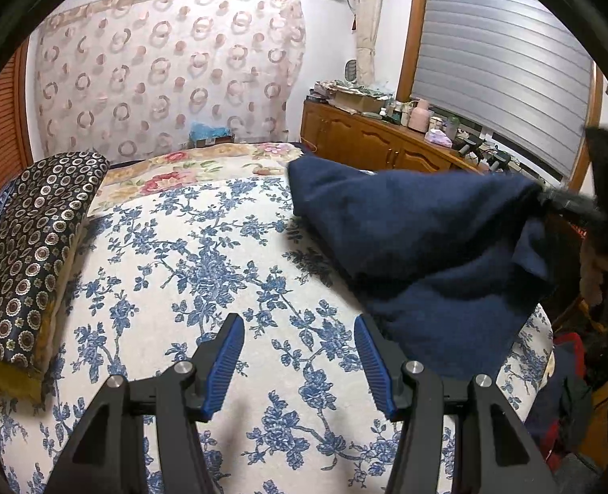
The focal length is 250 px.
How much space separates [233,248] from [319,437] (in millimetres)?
196

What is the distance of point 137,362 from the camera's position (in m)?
0.139

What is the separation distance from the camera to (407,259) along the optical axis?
0.188m

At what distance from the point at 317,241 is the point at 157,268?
0.177m

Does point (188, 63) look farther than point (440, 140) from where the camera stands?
Yes

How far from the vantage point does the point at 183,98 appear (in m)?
1.492

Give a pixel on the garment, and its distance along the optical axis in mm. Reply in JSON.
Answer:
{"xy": [415, 238], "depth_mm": 182}

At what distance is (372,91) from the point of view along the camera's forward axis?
1525mm

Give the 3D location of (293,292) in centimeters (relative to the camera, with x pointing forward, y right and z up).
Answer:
(21.9, -0.9, -4.0)

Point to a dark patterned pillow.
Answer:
(35, 246)

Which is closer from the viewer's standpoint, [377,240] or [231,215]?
[377,240]

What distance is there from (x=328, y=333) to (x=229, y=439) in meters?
0.112

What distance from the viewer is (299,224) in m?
0.302

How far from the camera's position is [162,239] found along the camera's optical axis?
0.812ft

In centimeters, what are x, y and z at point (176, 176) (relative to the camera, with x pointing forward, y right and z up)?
(98.8, -58.2, 32.9)

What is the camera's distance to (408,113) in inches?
58.21

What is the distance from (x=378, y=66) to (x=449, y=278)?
7.280 feet

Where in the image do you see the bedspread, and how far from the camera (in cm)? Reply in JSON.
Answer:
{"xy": [191, 238], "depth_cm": 25.6}

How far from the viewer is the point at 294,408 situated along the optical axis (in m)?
0.138
